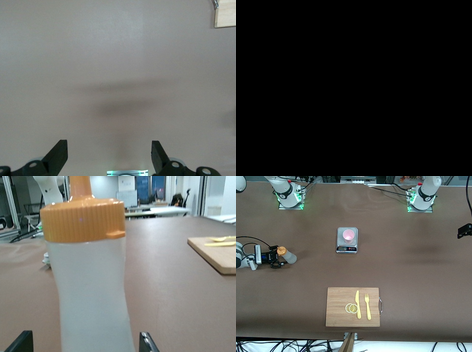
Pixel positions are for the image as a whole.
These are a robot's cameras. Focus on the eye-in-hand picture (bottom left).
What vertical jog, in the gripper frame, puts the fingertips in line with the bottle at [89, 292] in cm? 5.3 cm up
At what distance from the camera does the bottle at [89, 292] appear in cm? 10.5 cm
